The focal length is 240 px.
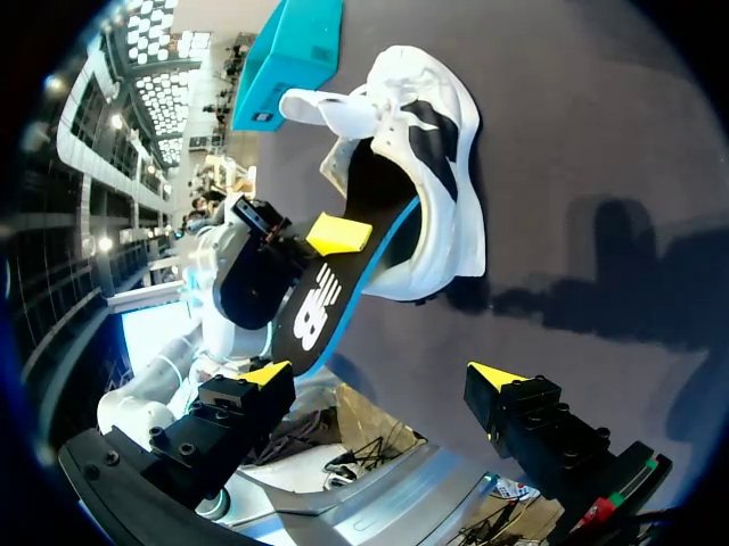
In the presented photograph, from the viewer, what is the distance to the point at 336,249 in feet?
0.53

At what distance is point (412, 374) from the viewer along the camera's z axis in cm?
32.0

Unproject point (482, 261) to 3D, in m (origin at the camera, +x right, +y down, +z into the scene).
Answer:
(0.097, -0.018, 0.213)

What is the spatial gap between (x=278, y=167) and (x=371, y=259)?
594 mm

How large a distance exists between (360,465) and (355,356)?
6.330ft

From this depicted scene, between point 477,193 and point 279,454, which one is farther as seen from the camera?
point 279,454

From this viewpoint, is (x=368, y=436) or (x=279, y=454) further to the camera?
(x=279, y=454)

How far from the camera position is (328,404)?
98.37 inches

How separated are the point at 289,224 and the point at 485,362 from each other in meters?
0.24

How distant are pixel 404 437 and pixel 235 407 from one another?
2009 millimetres

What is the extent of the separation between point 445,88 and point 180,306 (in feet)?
6.69

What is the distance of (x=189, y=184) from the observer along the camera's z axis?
4.94 m

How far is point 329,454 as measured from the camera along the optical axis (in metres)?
2.37

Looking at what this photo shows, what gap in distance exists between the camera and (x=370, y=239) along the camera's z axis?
153 mm

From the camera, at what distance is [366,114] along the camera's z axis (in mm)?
142

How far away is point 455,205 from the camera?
0.18 m

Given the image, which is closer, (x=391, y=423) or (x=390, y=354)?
(x=390, y=354)

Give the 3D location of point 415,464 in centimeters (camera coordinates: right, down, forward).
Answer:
(9.7, 52.2, 52.2)

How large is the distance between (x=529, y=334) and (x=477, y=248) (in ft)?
0.32

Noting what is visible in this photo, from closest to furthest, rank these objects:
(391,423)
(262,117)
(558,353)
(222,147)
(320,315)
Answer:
1. (320,315)
2. (558,353)
3. (262,117)
4. (391,423)
5. (222,147)

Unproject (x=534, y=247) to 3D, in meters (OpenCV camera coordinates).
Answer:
(0.136, -0.028, 0.179)

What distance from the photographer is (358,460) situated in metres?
1.67

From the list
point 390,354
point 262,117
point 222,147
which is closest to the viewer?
point 390,354
